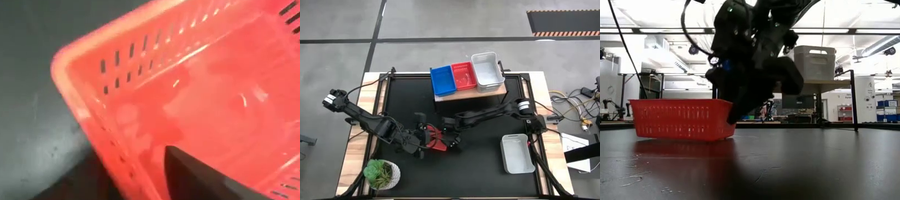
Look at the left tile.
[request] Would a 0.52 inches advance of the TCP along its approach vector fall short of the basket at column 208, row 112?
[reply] Yes.
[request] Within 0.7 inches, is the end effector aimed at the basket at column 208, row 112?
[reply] No.
